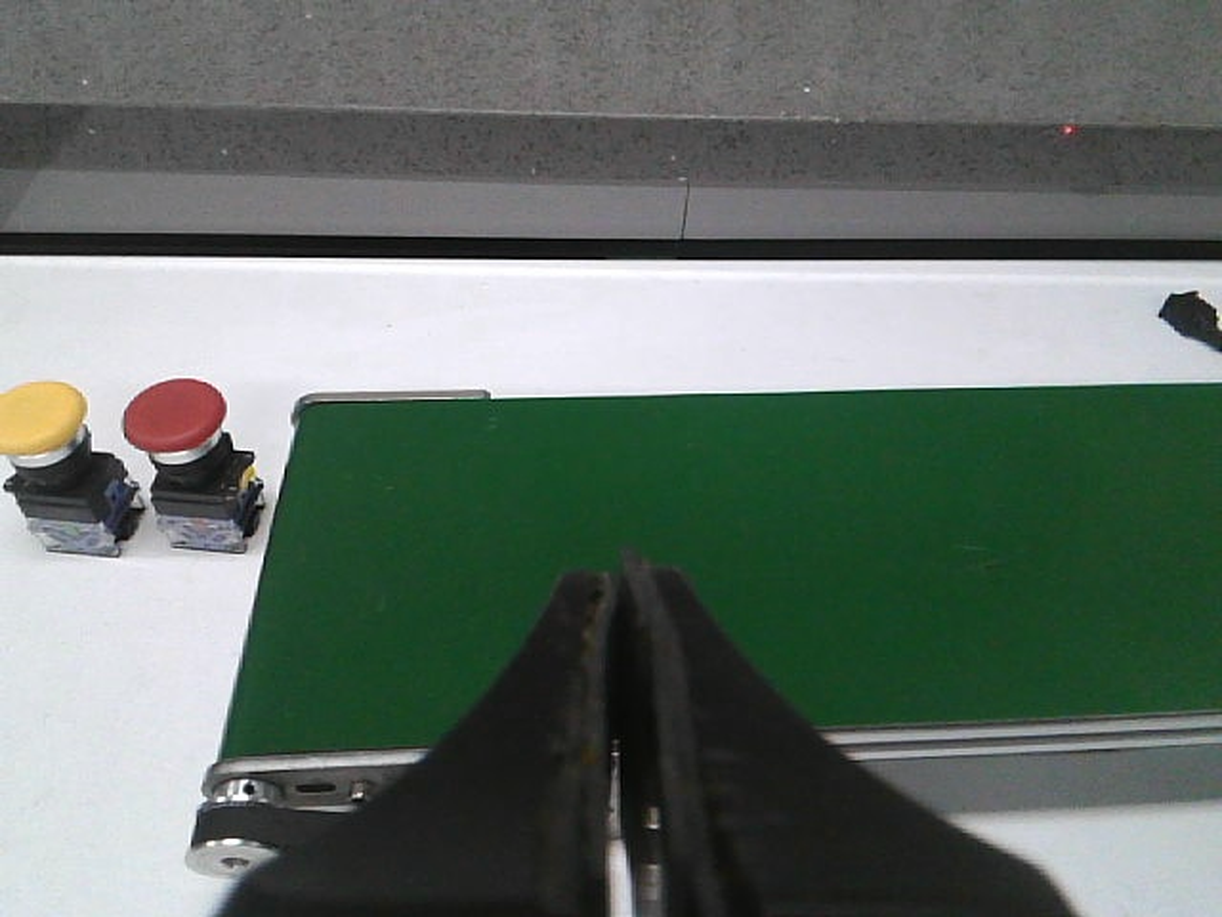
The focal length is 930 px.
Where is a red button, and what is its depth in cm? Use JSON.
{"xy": [176, 415], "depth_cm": 37.2}
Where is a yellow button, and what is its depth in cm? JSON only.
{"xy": [41, 411], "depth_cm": 37.0}
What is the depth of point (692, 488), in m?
0.36
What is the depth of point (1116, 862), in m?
0.33
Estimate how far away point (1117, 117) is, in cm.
51.9
